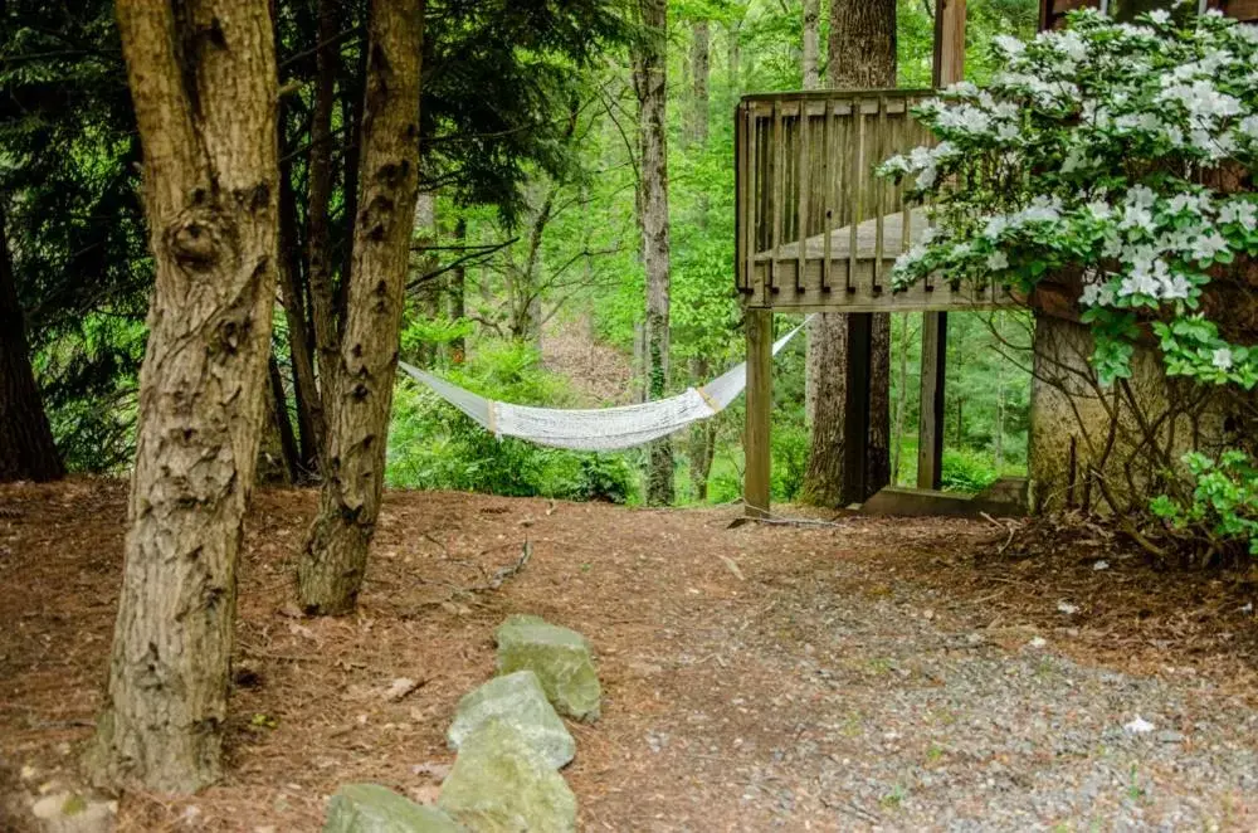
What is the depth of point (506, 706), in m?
2.869
